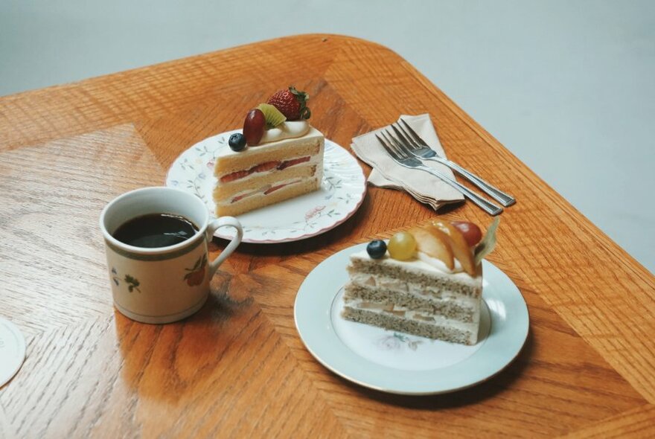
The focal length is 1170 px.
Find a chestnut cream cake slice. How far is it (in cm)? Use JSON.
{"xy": [422, 281], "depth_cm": 89.9}
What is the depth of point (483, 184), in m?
1.085
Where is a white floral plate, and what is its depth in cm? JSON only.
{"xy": [408, 350], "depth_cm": 89.0}
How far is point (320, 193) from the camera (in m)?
1.101
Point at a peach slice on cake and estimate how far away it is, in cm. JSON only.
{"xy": [457, 245], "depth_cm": 88.5}
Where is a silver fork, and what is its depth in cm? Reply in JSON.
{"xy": [417, 164], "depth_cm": 112.4}
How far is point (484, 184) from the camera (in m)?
1.085
